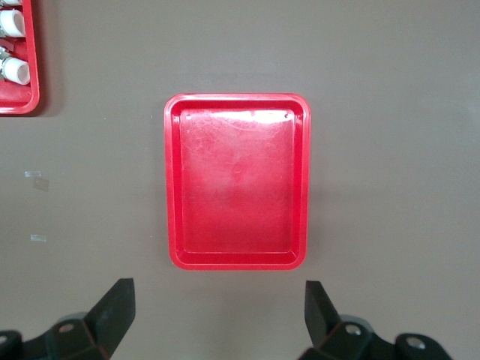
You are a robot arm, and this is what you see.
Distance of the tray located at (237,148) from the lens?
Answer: 55.8 cm.
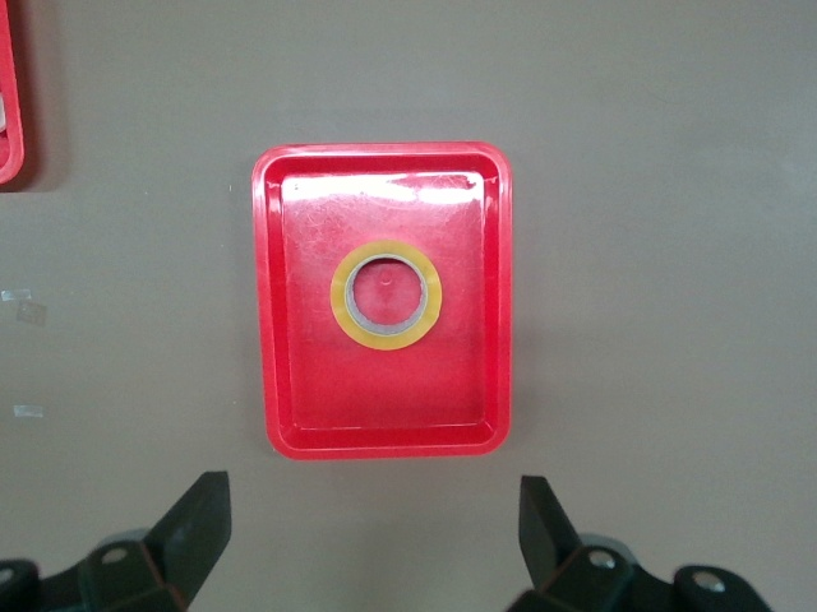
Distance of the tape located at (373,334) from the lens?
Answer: 49.9 cm.
